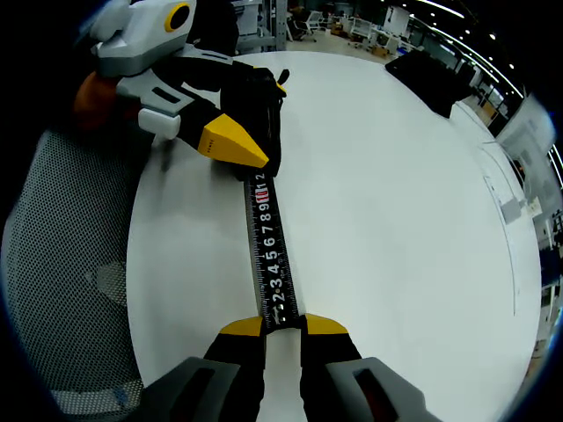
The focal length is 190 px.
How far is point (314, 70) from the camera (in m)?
0.27
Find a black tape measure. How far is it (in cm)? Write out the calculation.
Position in the image: (268, 252)
Opposite edges: (251, 255), (285, 248)
Span in pixels = √((285 − 251)² + (255 − 248)²) = 35 px
Real span ≈ 2.3 cm
Distance = focal length × real span / span in pixels = 190 × 2.3 / 35 = 12.5 cm
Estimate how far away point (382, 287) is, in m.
0.13
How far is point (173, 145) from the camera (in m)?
0.18
